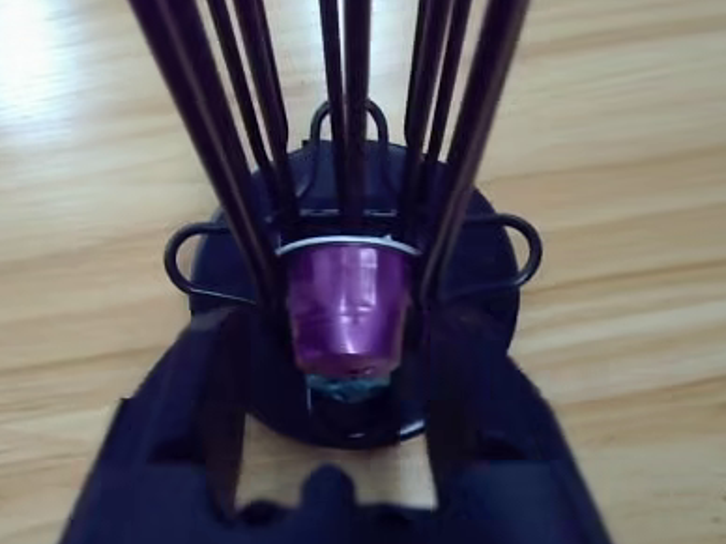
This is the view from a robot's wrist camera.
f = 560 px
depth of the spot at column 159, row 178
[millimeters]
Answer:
Depth: 208 millimeters.
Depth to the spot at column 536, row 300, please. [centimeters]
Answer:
I'd estimate 19 centimeters.
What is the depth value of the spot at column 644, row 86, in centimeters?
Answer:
About 23 centimeters.
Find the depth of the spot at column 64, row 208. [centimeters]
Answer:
Its depth is about 20 centimeters.
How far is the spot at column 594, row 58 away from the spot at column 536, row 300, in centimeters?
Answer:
Just about 10 centimeters.
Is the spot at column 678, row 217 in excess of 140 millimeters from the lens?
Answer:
yes
